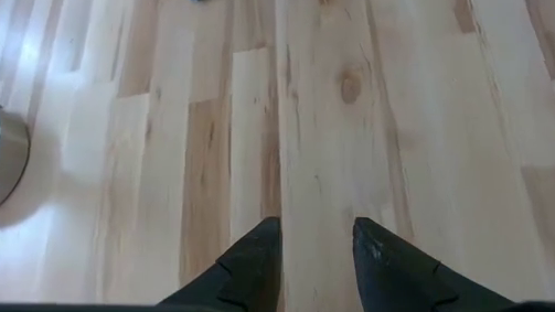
Could you work out the distance between the surface at <438, 142> and the surface at <281, 1>? Report lengths in cm. -> 21.2 centimetres
whether the surface at <536, 269> is farther from the viewer than the surface at <281, 1> -> no
Distance, the surface at <536, 269> to the surface at <148, 129>? Report lengths in cm. -> 34.0 centimetres
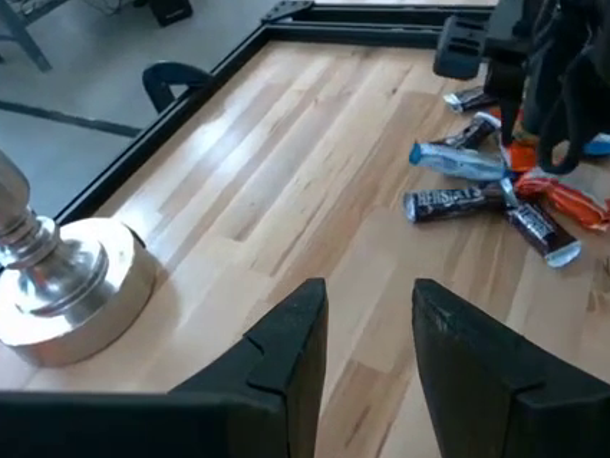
Could you work out the distance between the surface at <10, 145> and the surface at <260, 12>? Report lengths in cm. -> 171.8 centimetres
whether the surface at <342, 333> is farther from the viewer than the surface at <75, 33> -> no
Distance, the surface at <352, 328> to the surface at <342, 333>? Report lengths in cm. -> 0.8 centimetres
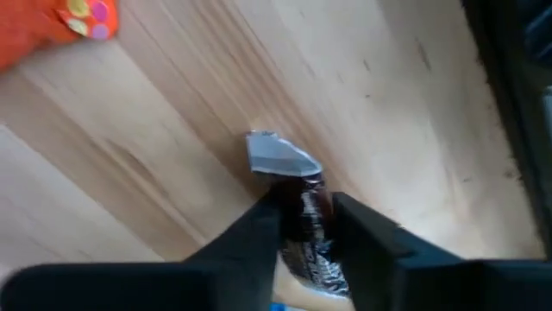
Could you work out the distance between the surface at <236, 105> and the surface at <388, 177>? Report lengths in cm. -> 6.5 centimetres
Distance, the surface at <463, 22> to the surface at <279, 247>? Report lengths in cm. -> 9.8 centimetres
